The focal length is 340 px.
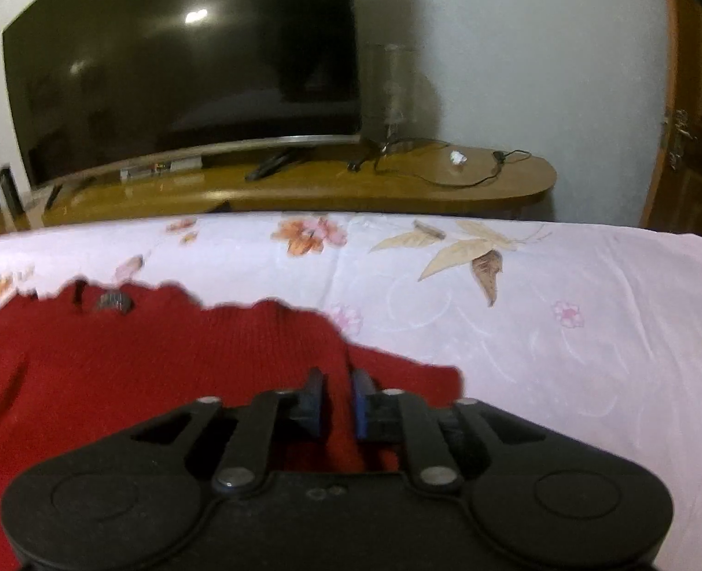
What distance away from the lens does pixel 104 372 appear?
0.140 m

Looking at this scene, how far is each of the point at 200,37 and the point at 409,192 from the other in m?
0.587

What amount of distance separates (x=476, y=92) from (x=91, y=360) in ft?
3.411

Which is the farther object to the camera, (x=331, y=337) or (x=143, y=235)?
(x=143, y=235)

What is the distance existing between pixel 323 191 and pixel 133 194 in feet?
1.662

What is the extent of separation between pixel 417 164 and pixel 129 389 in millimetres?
736

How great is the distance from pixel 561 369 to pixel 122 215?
86.0 centimetres

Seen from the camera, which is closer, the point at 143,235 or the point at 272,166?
the point at 143,235

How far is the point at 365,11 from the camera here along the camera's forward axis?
722 mm

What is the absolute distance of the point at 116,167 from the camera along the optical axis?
0.763 m

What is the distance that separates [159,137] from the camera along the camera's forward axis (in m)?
0.718

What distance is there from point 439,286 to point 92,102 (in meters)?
1.009

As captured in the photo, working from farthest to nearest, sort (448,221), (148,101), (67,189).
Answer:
(67,189)
(148,101)
(448,221)

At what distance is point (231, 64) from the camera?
0.610 metres

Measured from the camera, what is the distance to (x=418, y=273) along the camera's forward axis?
249 millimetres

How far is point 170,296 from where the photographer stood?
218 millimetres

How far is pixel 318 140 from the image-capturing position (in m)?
0.712

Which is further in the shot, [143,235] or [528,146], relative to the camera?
[528,146]

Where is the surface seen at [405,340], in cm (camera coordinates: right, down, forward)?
(3.2, 3.2, 19.7)

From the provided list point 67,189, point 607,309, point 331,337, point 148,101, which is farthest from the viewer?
point 67,189

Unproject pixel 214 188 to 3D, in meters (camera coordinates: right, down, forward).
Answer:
(-0.289, -0.209, 0.671)

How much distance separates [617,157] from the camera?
0.840m

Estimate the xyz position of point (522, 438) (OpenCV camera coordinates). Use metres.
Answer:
(0.042, 0.037, 0.070)
